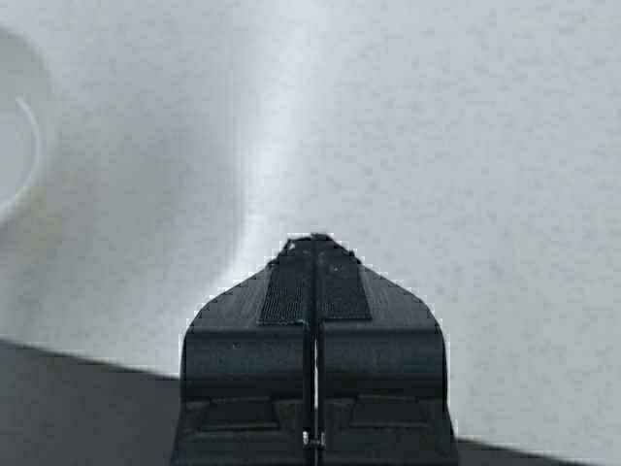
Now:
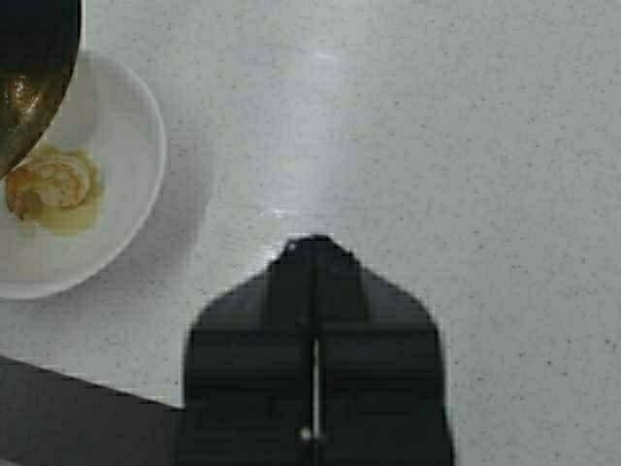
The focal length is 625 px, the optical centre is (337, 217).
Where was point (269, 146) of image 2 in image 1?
[170, 104]
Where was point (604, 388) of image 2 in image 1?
[491, 310]
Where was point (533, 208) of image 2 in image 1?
[421, 146]
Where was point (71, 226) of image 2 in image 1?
out of view
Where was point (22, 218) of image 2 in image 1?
out of view
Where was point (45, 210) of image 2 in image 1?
out of view
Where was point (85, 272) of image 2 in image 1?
out of view
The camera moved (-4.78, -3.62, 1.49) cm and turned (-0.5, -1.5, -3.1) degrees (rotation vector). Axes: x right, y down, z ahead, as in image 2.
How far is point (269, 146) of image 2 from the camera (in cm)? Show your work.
In image 1: (170, 104)
Lens distortion: small
With the camera's turn undone = (170, 104) rotated by (0.5, 1.5, 3.1) degrees = (194, 91)
Parallax in x = 194 − 269 = -75 px
Pixels from centre = 194 − 337 = -143 px
Depth = (focal length × move right − pixels from centre × move ahead) ÷ parallax = (625 × (-4.78) − (-143) × 1.49) ÷ (-75) = (-2987.5 − (-213.07)) ÷ (-75) = -2774.43 ÷ (-75) = 37.0 cm
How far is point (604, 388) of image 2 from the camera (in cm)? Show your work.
In image 1: (491, 310)
Lens distortion: small
With the camera's turn undone = (491, 310) rotated by (0.5, 1.5, 3.1) degrees = (503, 314)
Parallax in x = 503 − 604 = -101 px
Pixels from centre = 503 − 337 = 166 px
Depth = (focal length × move right − pixels from centre × move ahead) ÷ parallax = (625 × (-4.78) − 166 × 1.49) ÷ (-101) = (-2987.5 − 247.34) ÷ (-101) = -3234.84 ÷ (-101) = 32.0 cm
